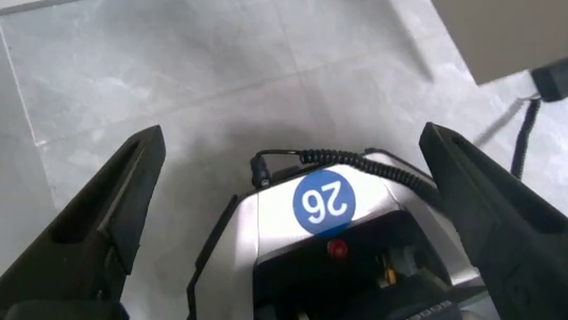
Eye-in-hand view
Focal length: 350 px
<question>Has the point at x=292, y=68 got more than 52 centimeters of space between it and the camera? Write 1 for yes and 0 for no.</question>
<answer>1</answer>
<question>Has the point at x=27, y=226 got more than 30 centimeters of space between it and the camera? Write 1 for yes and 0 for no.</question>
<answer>1</answer>
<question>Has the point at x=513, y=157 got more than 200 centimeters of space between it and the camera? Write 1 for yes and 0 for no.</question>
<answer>0</answer>
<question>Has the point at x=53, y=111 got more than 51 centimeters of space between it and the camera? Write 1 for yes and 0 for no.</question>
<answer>1</answer>
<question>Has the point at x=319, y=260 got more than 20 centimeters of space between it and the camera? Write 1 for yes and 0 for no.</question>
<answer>1</answer>
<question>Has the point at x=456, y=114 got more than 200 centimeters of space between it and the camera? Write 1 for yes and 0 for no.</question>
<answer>0</answer>
